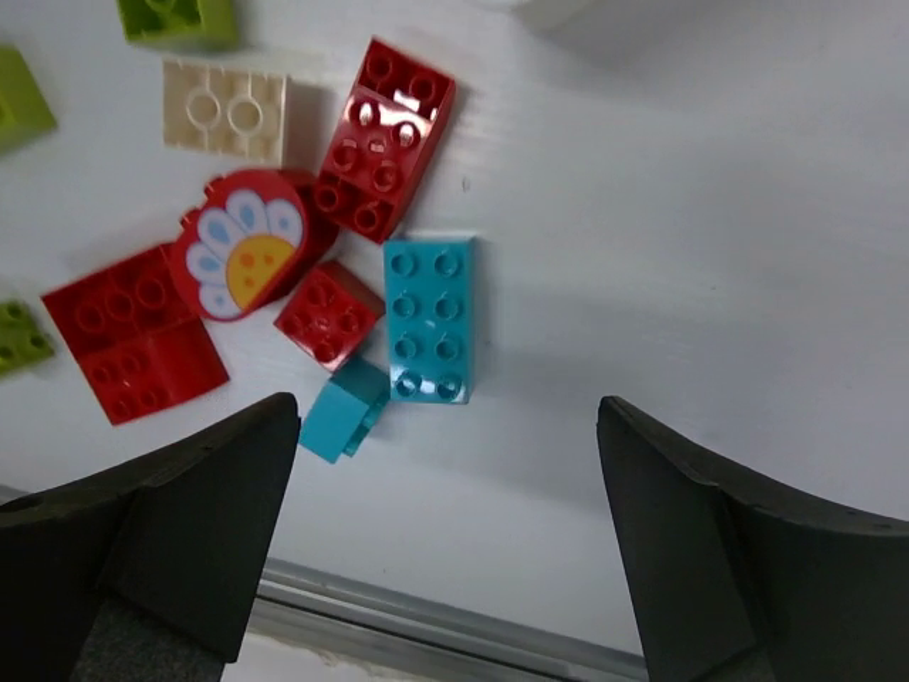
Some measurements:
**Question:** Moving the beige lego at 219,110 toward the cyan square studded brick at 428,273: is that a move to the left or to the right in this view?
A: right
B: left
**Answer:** A

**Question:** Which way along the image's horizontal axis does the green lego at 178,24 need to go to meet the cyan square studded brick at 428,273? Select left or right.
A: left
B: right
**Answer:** B

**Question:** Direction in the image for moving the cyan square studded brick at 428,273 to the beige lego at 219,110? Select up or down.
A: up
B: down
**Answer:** A

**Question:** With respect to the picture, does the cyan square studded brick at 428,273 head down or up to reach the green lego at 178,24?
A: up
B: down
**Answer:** A

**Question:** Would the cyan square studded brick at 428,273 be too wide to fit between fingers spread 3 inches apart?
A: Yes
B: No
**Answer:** B

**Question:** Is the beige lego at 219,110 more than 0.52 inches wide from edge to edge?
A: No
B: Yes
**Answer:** B

